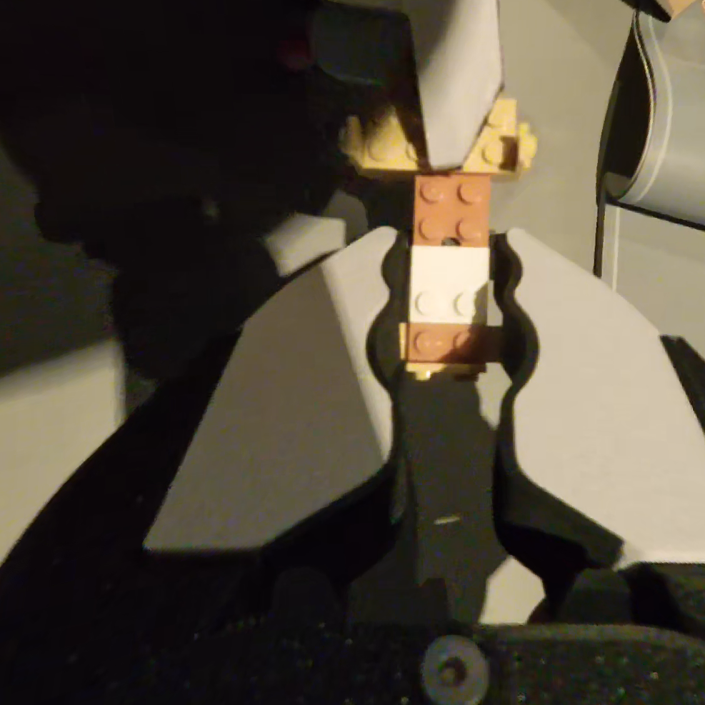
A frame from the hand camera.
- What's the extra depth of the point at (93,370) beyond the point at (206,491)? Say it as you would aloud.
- one hundred fourteen millimetres
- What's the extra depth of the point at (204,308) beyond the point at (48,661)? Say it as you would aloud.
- one hundred thirty-two millimetres
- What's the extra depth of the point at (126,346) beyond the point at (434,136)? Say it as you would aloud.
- eighty-six millimetres
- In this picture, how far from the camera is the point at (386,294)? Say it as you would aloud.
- one hundred three millimetres
